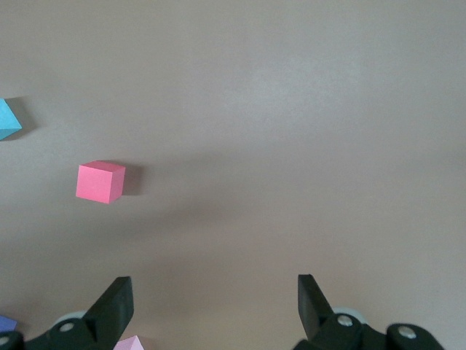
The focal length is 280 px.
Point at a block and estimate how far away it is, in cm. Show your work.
Pixel: (100, 179)
Opposite edges: (78, 178), (122, 184)
Size in pixels = √((122 - 78)² + (184 - 178)²) = 44 px
Real size ≈ 7.7 cm
Depth = focal length × real size / size in pixels = 280 × 7.7 / 44 = 49.0 cm
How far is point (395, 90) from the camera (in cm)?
52.0
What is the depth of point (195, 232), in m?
0.57
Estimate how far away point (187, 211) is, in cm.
56.5
